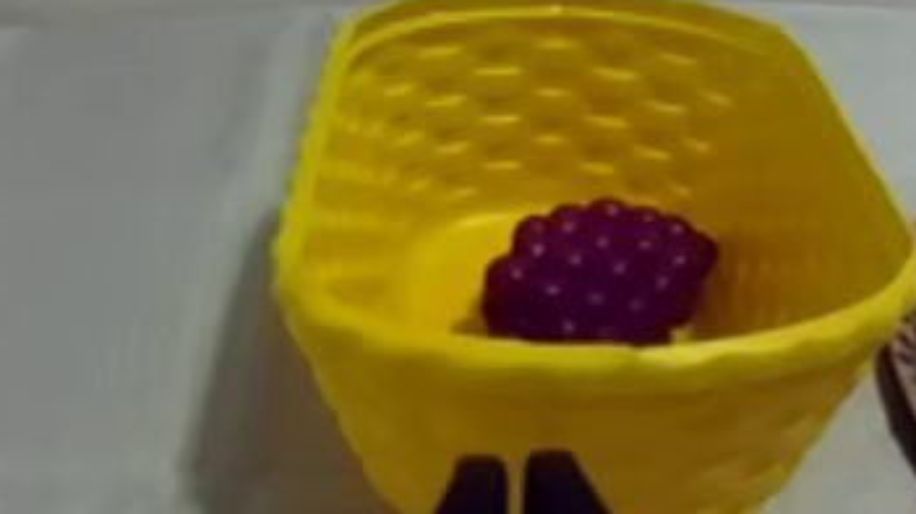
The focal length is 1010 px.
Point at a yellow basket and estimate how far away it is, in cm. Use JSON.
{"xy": [515, 97], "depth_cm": 45.2}
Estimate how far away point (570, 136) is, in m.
0.465
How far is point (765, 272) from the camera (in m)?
0.395
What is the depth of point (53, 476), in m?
0.353
